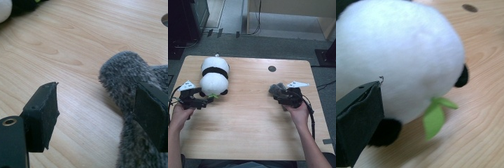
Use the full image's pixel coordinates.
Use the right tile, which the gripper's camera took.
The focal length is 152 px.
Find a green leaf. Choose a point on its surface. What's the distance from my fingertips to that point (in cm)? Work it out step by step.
Where the fingertips would meet: at (455, 92), depth ≈ 11.2 cm
Green leaf: at (435, 115), depth ≈ 13.2 cm
Ahead = object depth - fingertip depth = 13.2 - 11.2 = 2.0 cm
Right of the fingertips ≈ -1.6 cm
Down from the fingertips ≈ 2.1 cm
Straight-line distance = sqrt(ahead^2 + right^2 + down^2) = sqrt(2.0^2 + (-1.6)^2 + 2.1^2) = 3.3 cm
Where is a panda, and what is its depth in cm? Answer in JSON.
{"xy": [395, 59], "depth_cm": 10.9}
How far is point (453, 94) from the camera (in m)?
0.225
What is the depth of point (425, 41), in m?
0.117
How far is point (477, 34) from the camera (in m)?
0.356
